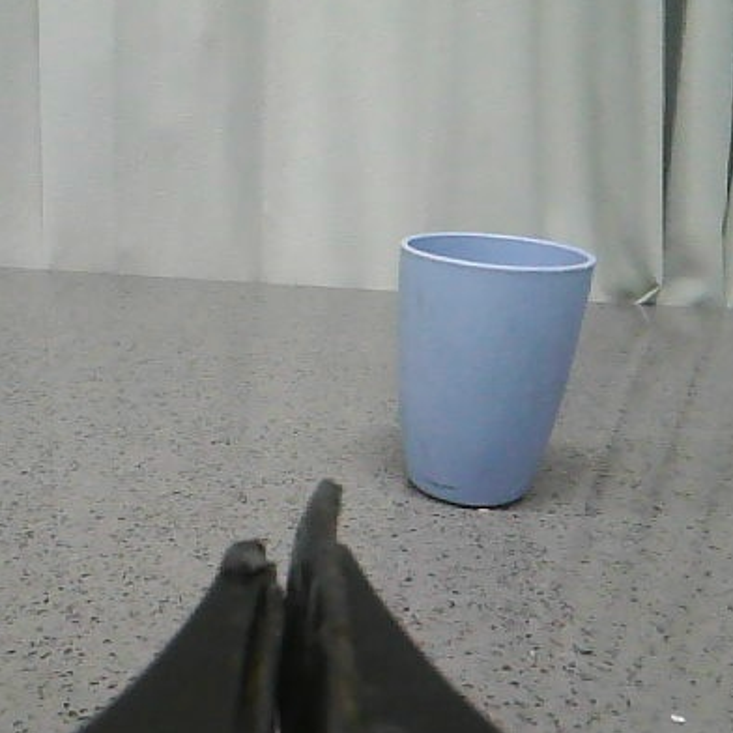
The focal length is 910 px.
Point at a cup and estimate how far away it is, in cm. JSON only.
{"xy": [490, 301], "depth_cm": 34.5}
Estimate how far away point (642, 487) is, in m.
0.423
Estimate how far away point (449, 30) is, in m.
0.720
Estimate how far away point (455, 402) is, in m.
0.367
